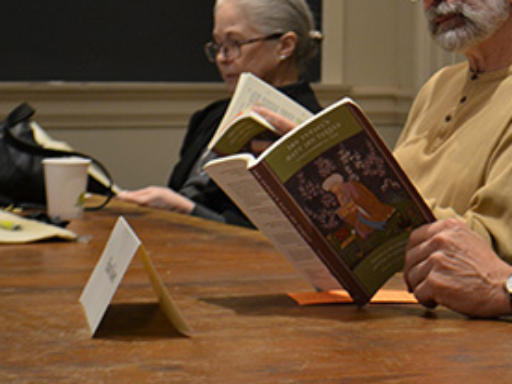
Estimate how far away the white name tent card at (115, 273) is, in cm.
152.6
